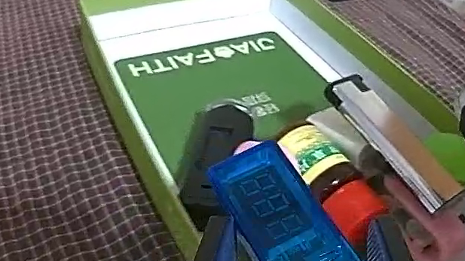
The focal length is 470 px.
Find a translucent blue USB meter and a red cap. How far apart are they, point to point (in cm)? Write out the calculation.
Translucent blue USB meter: pixel (289, 231), depth ≈ 11.5 cm
Red cap: pixel (356, 210), depth ≈ 18.3 cm
Offset across the image ≈ 2.8 cm
Depth offset = 18.3 − 11.5 = 6.8 cm
Distance = √(offset across the image² + depth offset²) = √(2.8² + 6.8²) = 7.4 cm
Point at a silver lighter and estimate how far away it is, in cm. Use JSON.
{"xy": [395, 144], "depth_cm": 19.6}
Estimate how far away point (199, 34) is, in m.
0.301
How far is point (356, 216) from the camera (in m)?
0.182
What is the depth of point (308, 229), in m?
0.115
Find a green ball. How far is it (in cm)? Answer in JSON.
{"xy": [455, 152], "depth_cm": 21.2}
